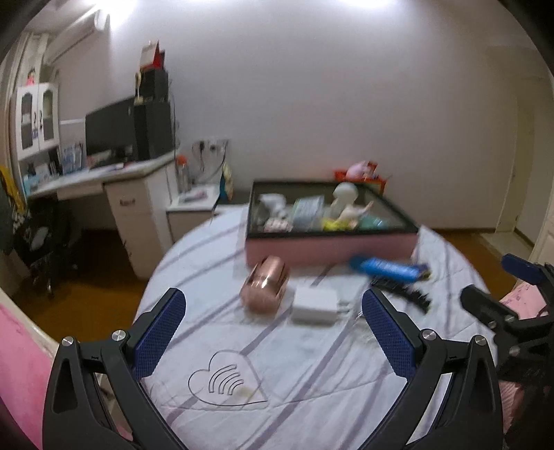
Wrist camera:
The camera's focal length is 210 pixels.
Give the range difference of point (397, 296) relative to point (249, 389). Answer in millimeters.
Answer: About 93 mm further away.
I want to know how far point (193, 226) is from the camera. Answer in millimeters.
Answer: Close to 1220 mm.
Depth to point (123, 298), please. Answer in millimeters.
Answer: 1060 mm from the camera.
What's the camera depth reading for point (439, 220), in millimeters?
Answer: I'd say 1696 mm.
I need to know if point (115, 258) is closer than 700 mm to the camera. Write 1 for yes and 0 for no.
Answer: 0
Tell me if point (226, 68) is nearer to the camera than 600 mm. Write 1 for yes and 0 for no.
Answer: 0
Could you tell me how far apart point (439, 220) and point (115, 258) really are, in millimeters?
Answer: 3038 mm
